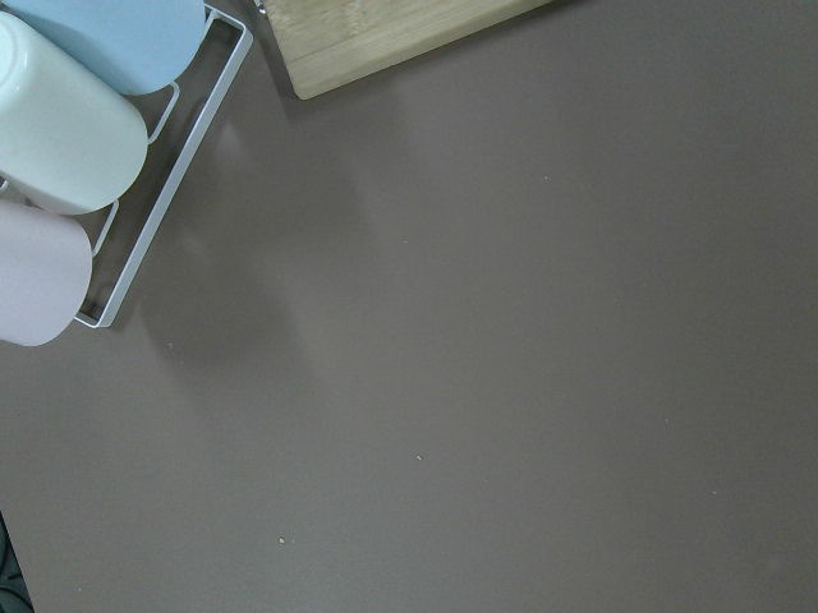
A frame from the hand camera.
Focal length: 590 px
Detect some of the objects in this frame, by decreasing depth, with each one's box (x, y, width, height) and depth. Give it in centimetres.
- white metal cup rack: [75, 5, 178, 323]; 41.5 cm
- wooden cutting board: [265, 0, 285, 100]; 38.3 cm
- white cup: [0, 201, 92, 145]; 29.8 cm
- blue cup: [3, 0, 201, 95]; 29.5 cm
- white cup: [0, 11, 147, 204]; 28.7 cm

